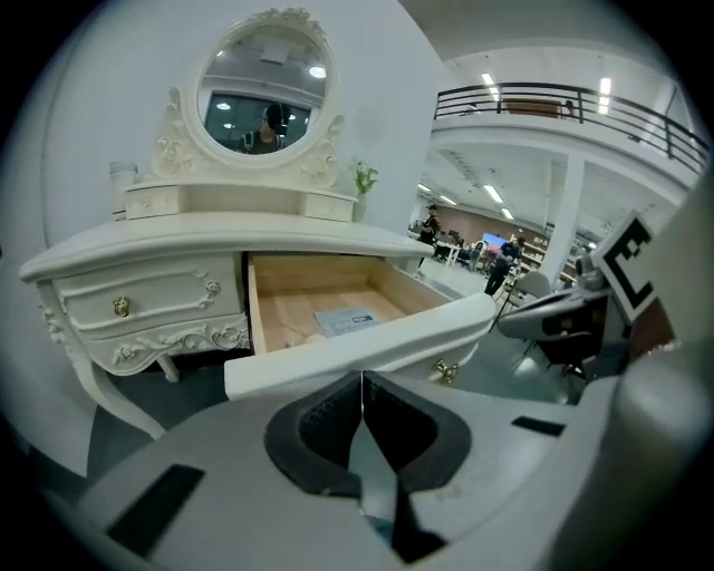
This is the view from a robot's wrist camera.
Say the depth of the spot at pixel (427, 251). 445 mm
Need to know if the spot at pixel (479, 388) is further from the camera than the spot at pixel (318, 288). Yes
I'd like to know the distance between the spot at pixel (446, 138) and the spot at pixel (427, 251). 3429 mm
